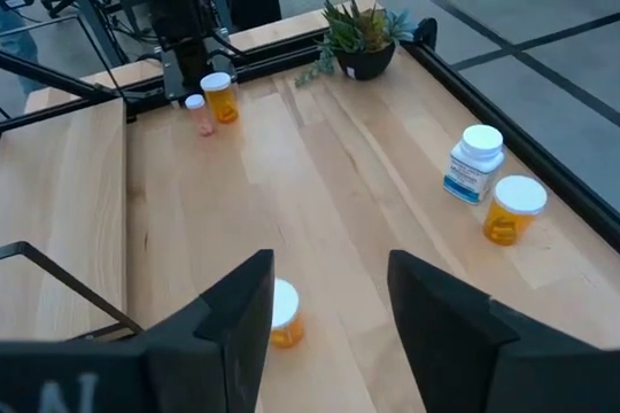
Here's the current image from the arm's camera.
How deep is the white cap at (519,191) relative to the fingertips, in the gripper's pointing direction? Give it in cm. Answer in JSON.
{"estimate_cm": 24.8}
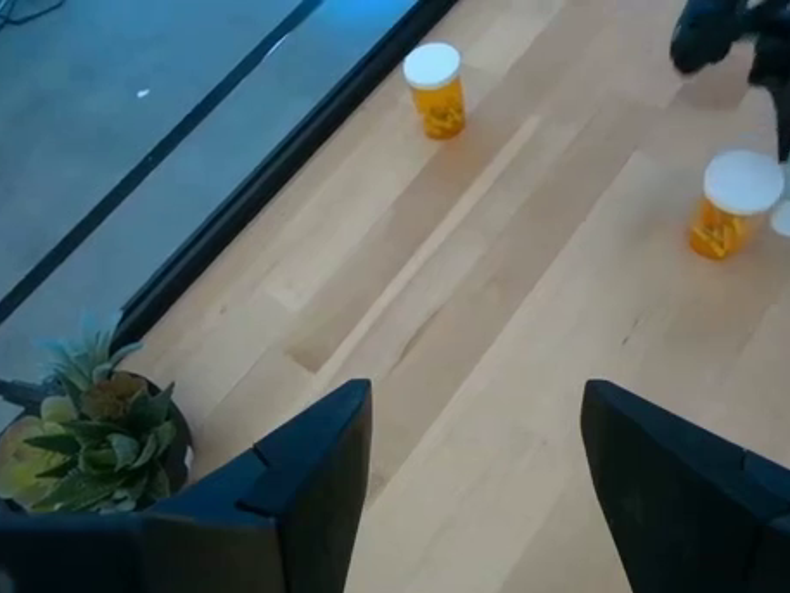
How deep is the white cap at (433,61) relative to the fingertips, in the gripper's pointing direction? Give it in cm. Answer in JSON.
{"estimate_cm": 38.7}
